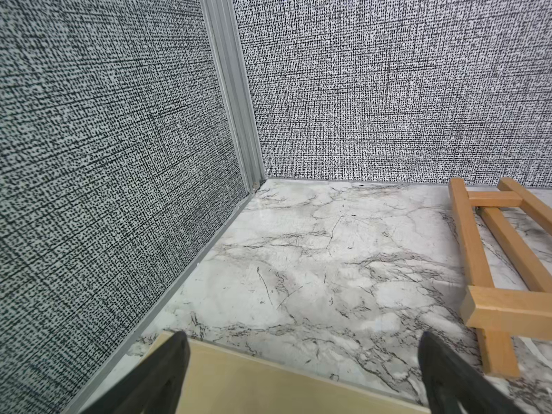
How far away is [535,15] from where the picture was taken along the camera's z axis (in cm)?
28.3

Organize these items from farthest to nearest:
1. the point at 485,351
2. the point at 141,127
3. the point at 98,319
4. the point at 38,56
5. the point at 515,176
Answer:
the point at 515,176, the point at 141,127, the point at 98,319, the point at 38,56, the point at 485,351

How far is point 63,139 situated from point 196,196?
7.27 inches

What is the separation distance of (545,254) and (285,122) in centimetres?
43.9

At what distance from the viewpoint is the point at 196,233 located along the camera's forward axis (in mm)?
420

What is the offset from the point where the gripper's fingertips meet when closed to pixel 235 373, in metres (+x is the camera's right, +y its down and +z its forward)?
(-0.044, 0.084, 0.109)

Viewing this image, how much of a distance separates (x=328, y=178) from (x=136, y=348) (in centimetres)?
40.8

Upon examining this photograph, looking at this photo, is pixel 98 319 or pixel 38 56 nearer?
pixel 38 56

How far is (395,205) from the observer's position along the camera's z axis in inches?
14.12

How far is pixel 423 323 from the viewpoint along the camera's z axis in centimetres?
20.6

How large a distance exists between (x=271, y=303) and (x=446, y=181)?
15.53 inches

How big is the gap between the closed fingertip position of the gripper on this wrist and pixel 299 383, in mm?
125

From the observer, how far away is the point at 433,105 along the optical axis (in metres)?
0.374

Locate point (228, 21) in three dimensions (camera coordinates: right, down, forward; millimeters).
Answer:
(-81, -309, 427)

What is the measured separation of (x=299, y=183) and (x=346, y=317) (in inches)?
11.24

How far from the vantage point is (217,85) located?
447 millimetres

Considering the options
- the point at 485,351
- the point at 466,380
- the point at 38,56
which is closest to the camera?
the point at 466,380

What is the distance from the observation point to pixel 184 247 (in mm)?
398

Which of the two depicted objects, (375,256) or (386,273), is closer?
(386,273)

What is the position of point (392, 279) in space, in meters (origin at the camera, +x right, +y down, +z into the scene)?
(0.133, 0.077, 0.250)

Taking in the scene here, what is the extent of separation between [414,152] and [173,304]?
45.3cm

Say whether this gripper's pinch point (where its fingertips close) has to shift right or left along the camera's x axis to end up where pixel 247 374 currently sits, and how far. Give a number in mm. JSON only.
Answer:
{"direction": "left", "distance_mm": 33}

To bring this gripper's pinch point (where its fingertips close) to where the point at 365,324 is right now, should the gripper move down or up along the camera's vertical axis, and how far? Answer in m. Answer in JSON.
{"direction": "down", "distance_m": 0.055}

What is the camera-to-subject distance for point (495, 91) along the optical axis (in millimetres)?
335

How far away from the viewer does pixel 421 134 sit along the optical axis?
401mm

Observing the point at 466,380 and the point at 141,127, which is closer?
the point at 466,380

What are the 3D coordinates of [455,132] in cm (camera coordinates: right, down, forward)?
(31.7, -12.2, 37.9)
